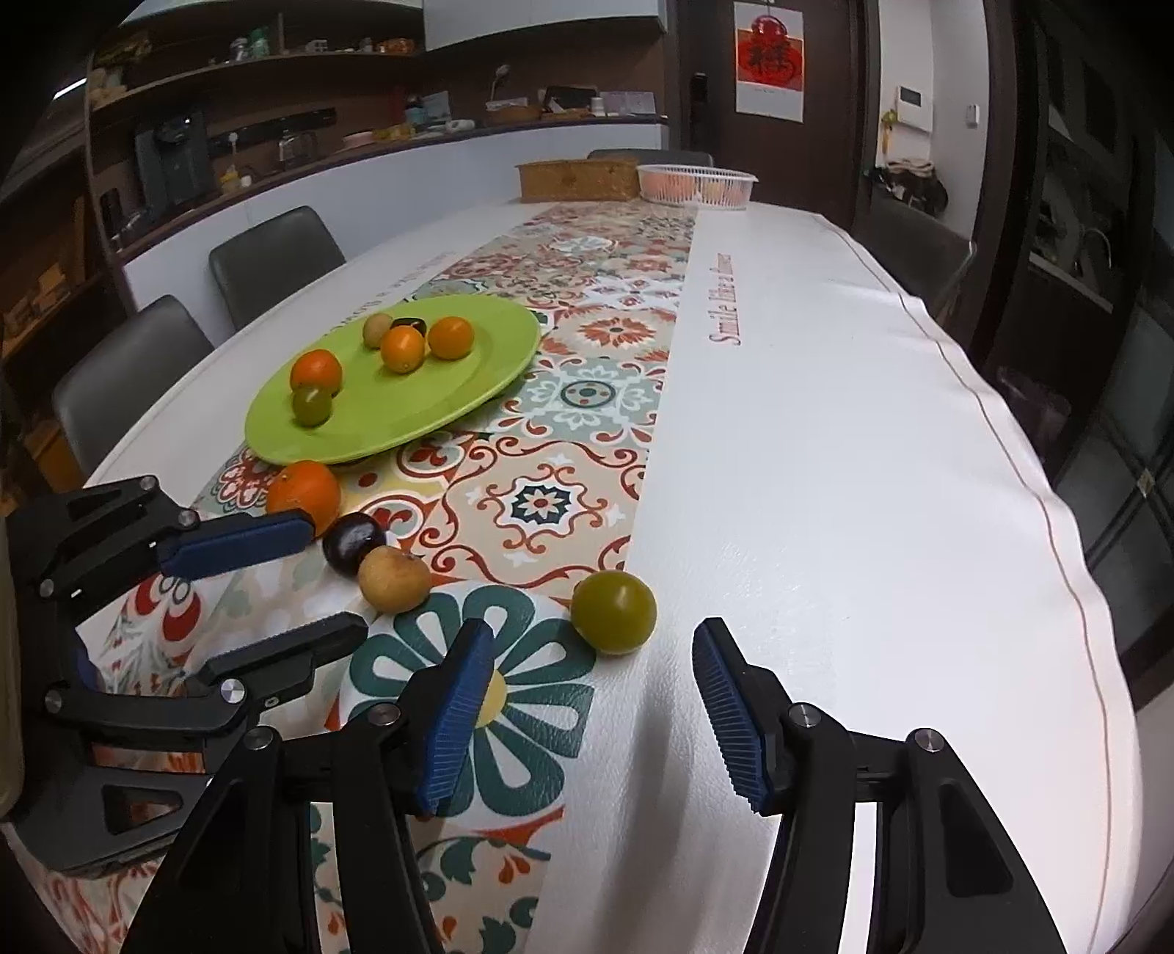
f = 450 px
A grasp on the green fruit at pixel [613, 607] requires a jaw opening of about 3 cm.
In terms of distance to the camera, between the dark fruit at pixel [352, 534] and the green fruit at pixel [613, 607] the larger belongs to the dark fruit.
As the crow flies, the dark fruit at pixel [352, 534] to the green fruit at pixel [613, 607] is 11 cm.
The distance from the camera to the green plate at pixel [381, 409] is 26 cm.
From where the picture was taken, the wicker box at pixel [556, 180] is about 80 cm away.
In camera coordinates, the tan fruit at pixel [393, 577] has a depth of 15 cm.
